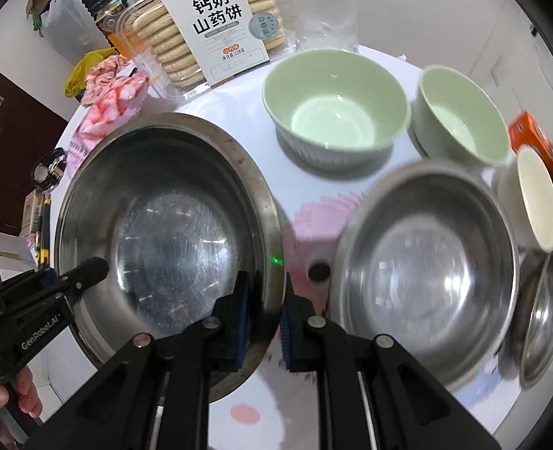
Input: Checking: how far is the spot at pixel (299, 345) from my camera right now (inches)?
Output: 2.7 in
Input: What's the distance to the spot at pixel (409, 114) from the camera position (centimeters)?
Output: 13.4 cm
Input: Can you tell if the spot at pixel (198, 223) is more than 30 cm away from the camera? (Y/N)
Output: N
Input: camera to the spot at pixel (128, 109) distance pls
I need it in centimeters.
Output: 18.3 cm
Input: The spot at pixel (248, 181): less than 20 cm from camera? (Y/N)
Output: Y
